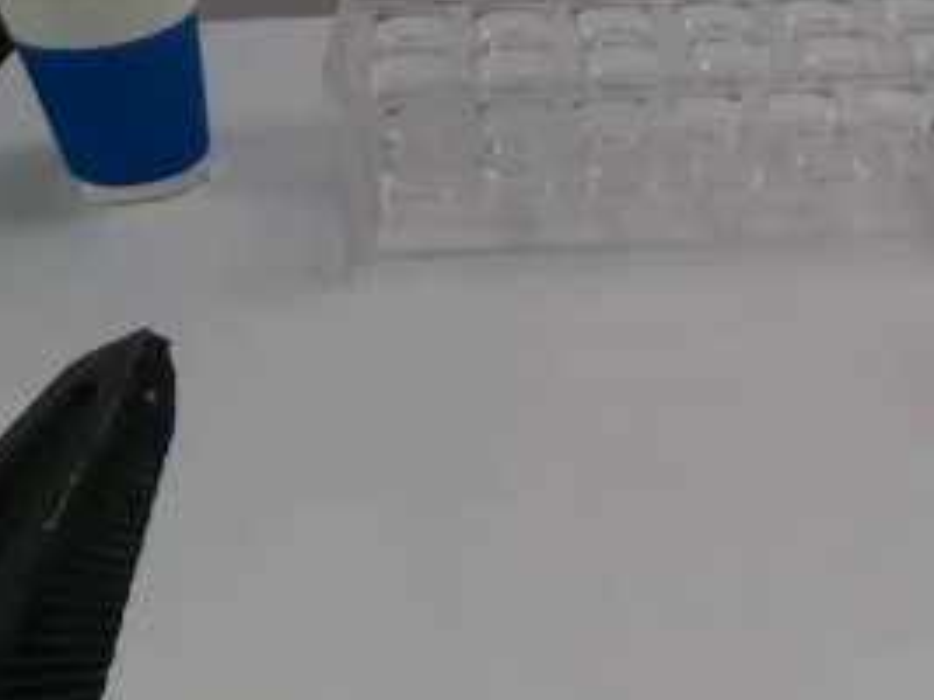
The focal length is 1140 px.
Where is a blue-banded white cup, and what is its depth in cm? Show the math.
Pixel: (103, 33)
Endpoints: (26, 68), (200, 54)
Span in pixels = √((200 - 26)² + (68 - 54)²) = 175 px
True span ≈ 6.4 cm
Depth = focal length · true span / span in pixels = 1140 · 6.4 / 175 = 41.7 cm
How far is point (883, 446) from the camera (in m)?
0.333
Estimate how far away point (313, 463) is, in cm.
33.7
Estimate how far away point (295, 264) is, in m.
0.418
